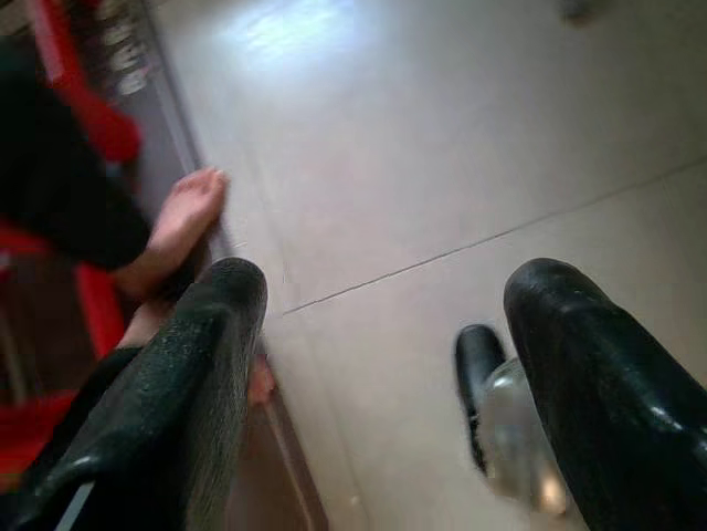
i need the depth for the spot at pixel (230,77)
A. 195.0 centimeters
B. 72.3 centimeters
C. 118.7 centimeters
B
Of the two, the spot at pixel (369,218) and the spot at pixel (191,315), which is closest to the camera?
A. the spot at pixel (191,315)
B. the spot at pixel (369,218)
A
I need to know which of the spot at pixel (329,222) and the spot at pixel (243,312) is farther from the camera.
A. the spot at pixel (243,312)
B. the spot at pixel (329,222)
B
Give me the depth of the spot at pixel (456,174).
A. 17.5 centimeters
B. 63.2 centimeters
C. 33.3 centimeters
B
Give an estimate of the distance between the spot at pixel (456,174) and the spot at pixel (288,124).
A. 26.9 centimeters
B. 92.5 centimeters
C. 14.5 centimeters
D. 49.9 centimeters
A
How far off is the spot at pixel (288,124) from whoever took this picture?
A. 148.6 centimeters
B. 32.2 centimeters
C. 15.0 centimeters
D. 69.1 centimeters
D
Tell me how far it is between the spot at pixel (230,77) and the spot at pixel (369,218).
A. 17.2 centimeters
B. 33.3 centimeters
B
I'd like to know the distance between the spot at pixel (243,312) and the spot at pixel (191,315). Give it in centimetres.
1.4 centimeters.
